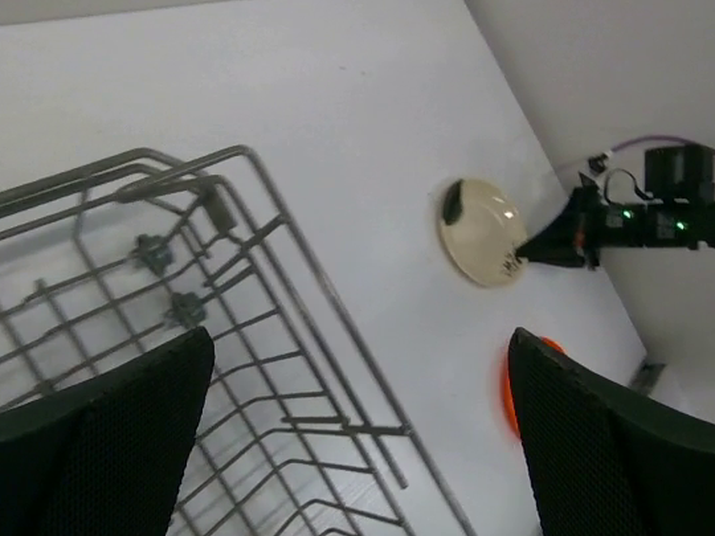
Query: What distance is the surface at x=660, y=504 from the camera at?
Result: 6.5 centimeters
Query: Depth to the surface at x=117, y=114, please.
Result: 46.0 centimeters
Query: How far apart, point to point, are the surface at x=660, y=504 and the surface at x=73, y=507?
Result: 8.6 centimeters
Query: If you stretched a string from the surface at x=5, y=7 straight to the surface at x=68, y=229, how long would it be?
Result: 17.7 centimeters
